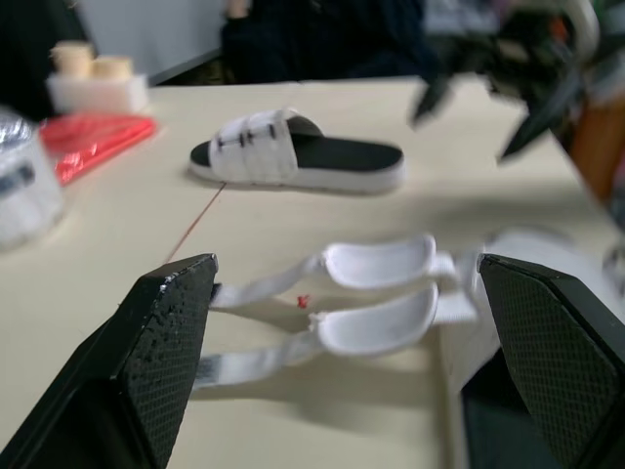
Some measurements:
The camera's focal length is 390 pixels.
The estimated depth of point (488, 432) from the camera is 17.0 cm.
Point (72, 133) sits 52.9 cm from the camera.
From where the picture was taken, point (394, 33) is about 94.9 cm away.
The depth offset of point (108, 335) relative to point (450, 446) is -13.0 cm.
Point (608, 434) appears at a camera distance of 6.0 cm.
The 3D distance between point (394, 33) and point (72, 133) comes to 77.0 cm.
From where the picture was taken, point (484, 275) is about 10.1 cm away.
